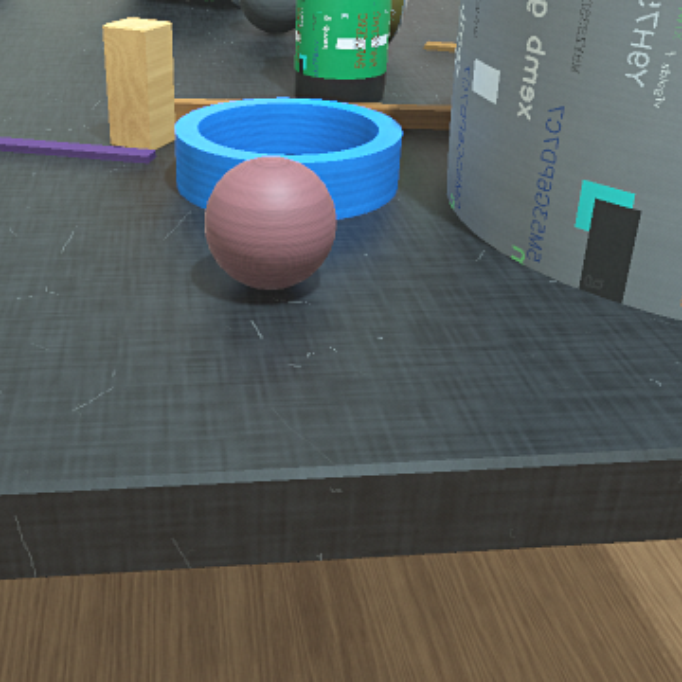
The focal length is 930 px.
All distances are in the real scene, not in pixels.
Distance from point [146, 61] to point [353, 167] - 0.119 m
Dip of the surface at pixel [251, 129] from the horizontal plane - 90 deg
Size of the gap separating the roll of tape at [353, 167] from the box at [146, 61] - 0.026 m
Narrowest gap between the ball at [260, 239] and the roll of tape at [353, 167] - 0.034 m
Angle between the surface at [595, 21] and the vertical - 1 deg
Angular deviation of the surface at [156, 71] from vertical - 0 deg
